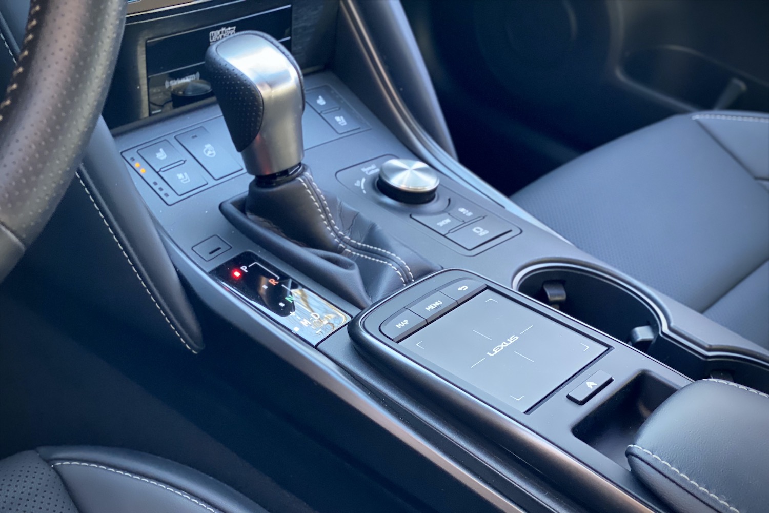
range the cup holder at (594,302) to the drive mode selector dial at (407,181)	13.7 centimeters
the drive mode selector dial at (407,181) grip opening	3.7 centimeters
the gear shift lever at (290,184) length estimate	16.9 centimeters
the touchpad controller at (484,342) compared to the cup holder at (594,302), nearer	The touchpad controller
